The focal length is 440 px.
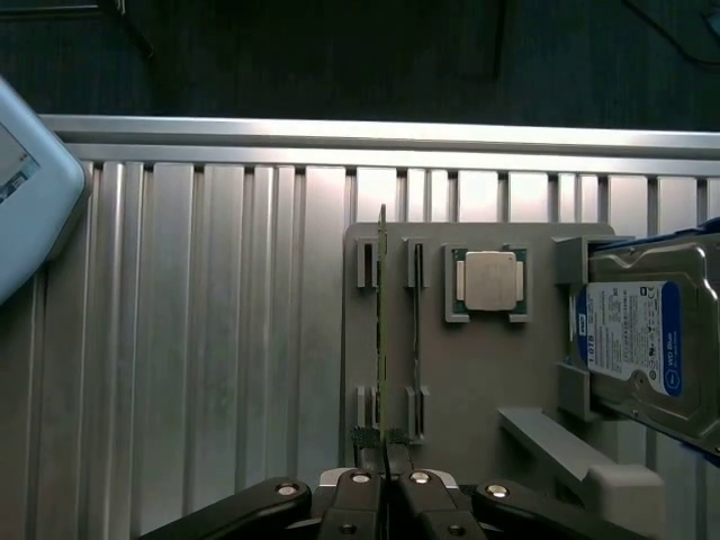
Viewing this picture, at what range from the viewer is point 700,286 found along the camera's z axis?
0.678 feet

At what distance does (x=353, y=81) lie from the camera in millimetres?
1238

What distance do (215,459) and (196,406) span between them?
0.04 m

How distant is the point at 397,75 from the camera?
1.24m

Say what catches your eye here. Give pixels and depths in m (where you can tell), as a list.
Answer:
- CPU [492,280]: 0.322 m
- grey holder [473,384]: 0.334 m
- ram [383,339]
- hard drive [636,350]: 0.253 m

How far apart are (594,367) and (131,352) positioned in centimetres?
33.6

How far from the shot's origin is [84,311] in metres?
0.34

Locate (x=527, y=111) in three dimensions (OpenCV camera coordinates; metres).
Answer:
(0.477, -0.464, 1.250)

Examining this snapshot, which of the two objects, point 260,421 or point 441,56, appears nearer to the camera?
point 260,421

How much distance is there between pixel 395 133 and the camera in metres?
0.35

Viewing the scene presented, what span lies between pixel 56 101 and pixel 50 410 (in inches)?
47.11

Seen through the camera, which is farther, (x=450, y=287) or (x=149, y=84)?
(x=149, y=84)

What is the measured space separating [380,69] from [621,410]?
46.62 inches

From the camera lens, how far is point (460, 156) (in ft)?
1.14

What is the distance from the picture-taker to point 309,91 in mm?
1231

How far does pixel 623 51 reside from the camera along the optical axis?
1.28 metres

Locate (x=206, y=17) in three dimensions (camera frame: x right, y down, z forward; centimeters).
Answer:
(-43.1, -72.8, 123.8)
